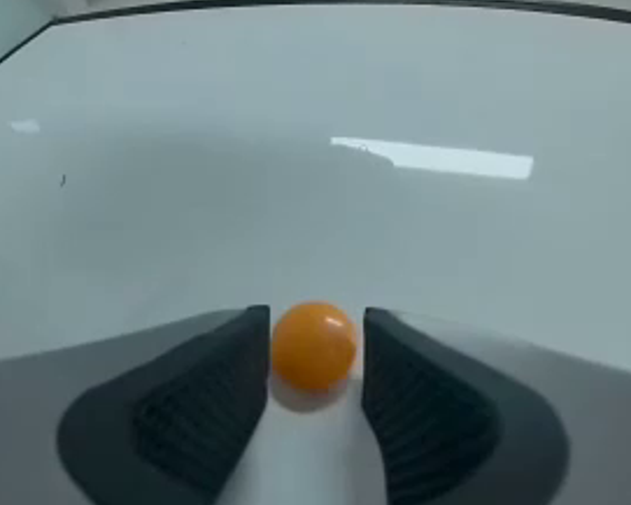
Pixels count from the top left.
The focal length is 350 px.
Which is nearest the camera out of pixel column 210, row 96 and pixel column 157, row 178?
=> pixel column 157, row 178
Pixel column 287, row 175 or pixel column 413, row 45: which one is nearer the camera?
=> pixel column 287, row 175
What's the distance from my viewpoint to pixel column 19, row 222?
=> about 19.3 centimetres
